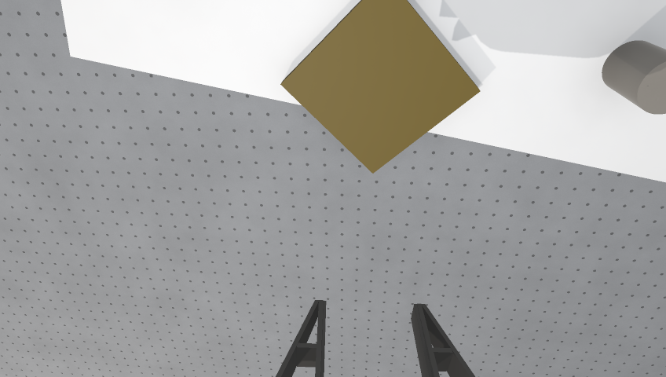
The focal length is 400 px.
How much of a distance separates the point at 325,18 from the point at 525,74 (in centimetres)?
15.3

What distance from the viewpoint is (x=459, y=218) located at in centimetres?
37.3

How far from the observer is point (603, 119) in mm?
312

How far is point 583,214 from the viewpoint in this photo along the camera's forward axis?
0.360 metres

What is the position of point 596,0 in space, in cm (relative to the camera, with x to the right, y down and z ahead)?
(17.6, -12.6, 26.9)

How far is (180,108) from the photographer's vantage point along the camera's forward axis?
33.8 cm

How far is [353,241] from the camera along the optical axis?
39.9 cm

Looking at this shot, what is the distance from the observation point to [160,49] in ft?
1.024

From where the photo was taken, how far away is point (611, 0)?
268 mm

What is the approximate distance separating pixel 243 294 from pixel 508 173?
0.305 meters

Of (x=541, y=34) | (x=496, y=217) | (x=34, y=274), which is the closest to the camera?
(x=541, y=34)

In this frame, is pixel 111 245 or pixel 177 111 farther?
pixel 111 245

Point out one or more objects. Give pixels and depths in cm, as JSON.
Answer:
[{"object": "cylinder", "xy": [638, 75], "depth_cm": 25.3}, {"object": "tile", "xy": [380, 81], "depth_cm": 30.1}]

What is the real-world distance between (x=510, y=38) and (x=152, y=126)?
0.968ft

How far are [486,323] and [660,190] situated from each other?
210 mm

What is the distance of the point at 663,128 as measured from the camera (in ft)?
1.022

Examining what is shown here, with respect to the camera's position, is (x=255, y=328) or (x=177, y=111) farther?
(x=255, y=328)

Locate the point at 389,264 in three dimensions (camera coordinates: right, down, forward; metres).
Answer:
(0.057, 0.078, 0.411)
